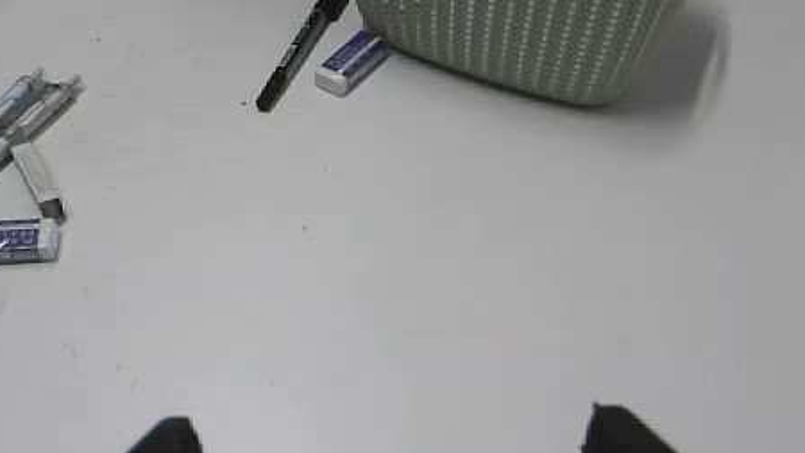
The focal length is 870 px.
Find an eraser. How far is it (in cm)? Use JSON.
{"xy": [11, 240], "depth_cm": 42.2}
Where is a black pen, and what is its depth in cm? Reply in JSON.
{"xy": [328, 8], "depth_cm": 55.7}
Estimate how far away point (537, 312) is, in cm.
42.2
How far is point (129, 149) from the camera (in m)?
0.478
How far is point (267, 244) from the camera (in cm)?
44.1
